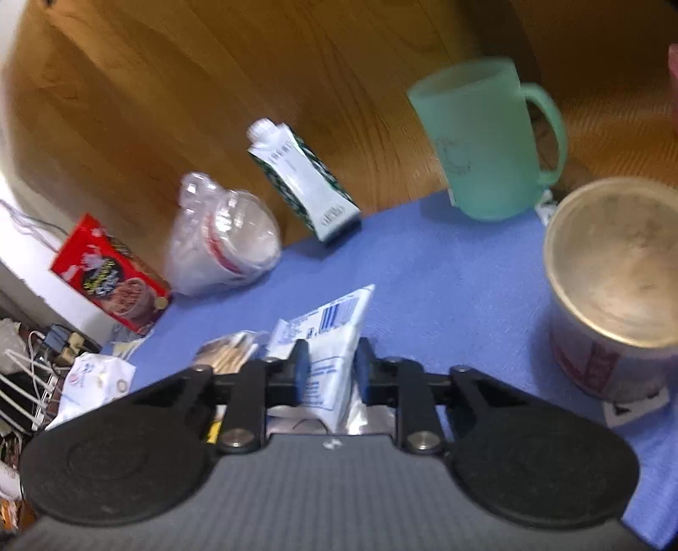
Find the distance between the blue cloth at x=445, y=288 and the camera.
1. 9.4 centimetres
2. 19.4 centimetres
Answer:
2
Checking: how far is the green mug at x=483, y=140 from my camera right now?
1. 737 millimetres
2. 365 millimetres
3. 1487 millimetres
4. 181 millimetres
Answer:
4
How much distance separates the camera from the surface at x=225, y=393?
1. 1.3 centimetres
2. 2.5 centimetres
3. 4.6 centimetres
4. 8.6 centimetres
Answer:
4
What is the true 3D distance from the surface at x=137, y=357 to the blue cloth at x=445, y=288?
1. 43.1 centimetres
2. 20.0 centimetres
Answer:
1
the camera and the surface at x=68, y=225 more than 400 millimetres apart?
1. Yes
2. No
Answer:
1
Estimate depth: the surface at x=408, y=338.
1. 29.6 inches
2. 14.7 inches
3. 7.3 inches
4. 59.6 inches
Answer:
3
